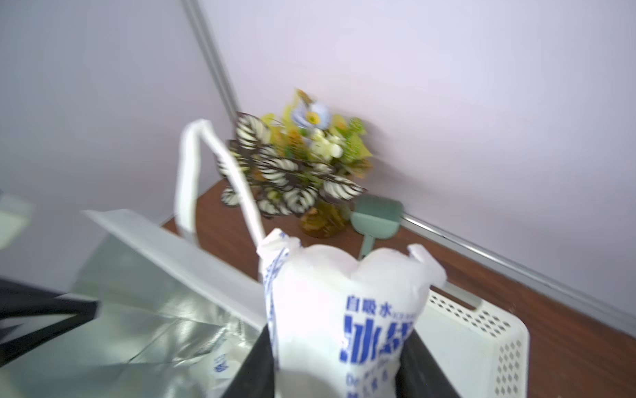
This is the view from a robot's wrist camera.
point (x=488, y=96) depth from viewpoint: 12.8 in
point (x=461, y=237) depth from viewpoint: 20.0 in
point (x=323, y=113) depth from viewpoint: 15.8 in
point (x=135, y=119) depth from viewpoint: 23.1 in
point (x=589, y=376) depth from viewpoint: 13.5 in
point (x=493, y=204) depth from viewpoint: 16.2 in
